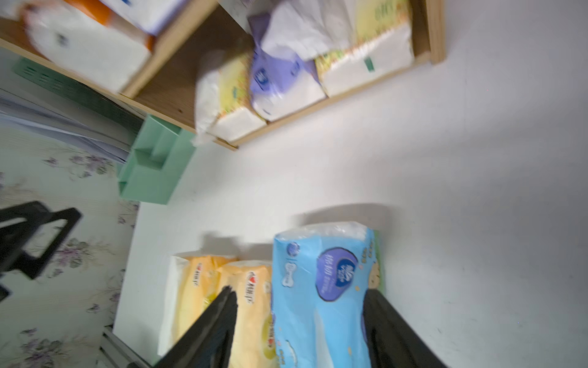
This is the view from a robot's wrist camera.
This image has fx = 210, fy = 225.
Work out whether point (x=304, y=284) or point (x=353, y=335) is the more distant one.
point (x=304, y=284)
which is nearer, point (x=347, y=138) or the blue pack located at (x=325, y=286)
the blue pack located at (x=325, y=286)
Verify: point (x=156, y=243) has smaller depth from the camera than point (x=140, y=26). Write 1 for yes and 0 for no.
0
I'd like the distance from the camera to point (x=196, y=277). I need it in mm.
262 mm
What's the distance to point (x=351, y=124) from the camera position in mm?
248 mm
In three-dimensional space, how far apart are the blue pack located at (x=325, y=286) and point (x=156, y=243) in mm?
449 mm
Length of the straight line joining point (x=304, y=284) and point (x=140, y=26) in mm?
253 mm
